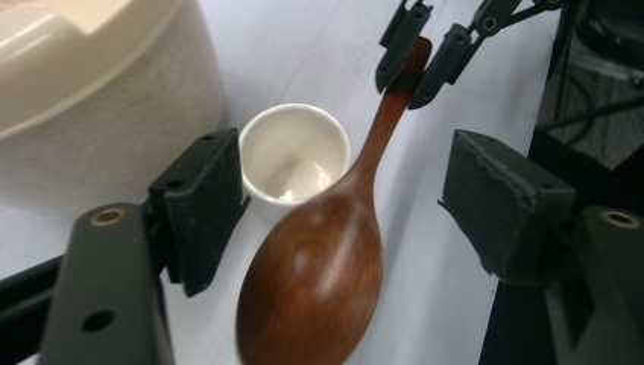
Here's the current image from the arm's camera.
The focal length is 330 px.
The estimated distance from pixel (330,60) to the small empty white cup near (293,155) is 4.3 inches.
The depth of pixel (126,149) is 6.7 inches.
The depth of the small empty white cup near (293,155) is 9.3 inches.
The brown wooden spoon near (316,274) and pixel (351,81) sit about 8.8 inches from each other.
